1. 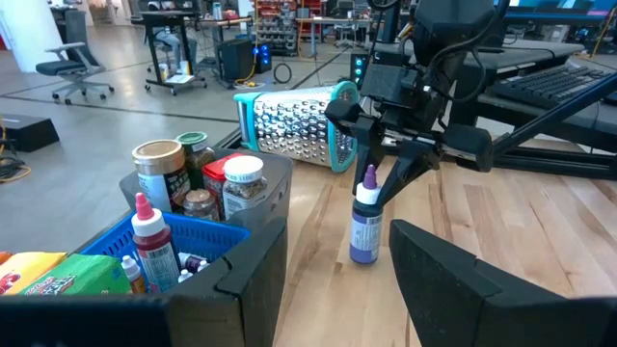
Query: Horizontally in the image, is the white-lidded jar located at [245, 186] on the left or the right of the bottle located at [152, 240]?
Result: Right
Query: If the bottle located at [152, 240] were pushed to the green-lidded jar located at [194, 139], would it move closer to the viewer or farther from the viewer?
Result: Farther
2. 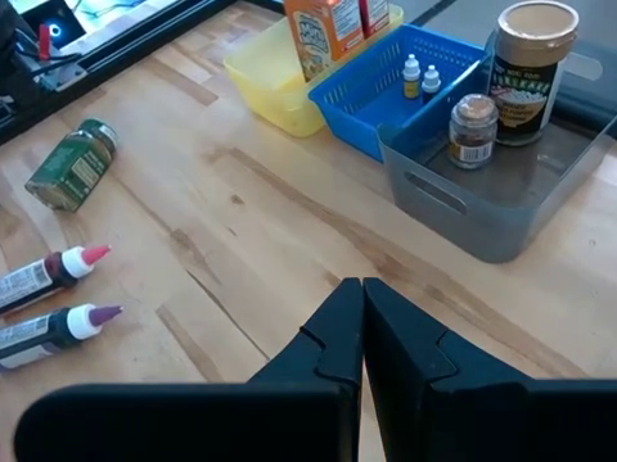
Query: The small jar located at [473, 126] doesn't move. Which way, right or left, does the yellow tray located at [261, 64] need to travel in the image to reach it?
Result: Right
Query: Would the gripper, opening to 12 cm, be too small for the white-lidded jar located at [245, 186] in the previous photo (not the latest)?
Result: No
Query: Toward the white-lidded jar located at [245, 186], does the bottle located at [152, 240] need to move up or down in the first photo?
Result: Up
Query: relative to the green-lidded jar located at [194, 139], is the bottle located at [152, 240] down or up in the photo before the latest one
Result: Down
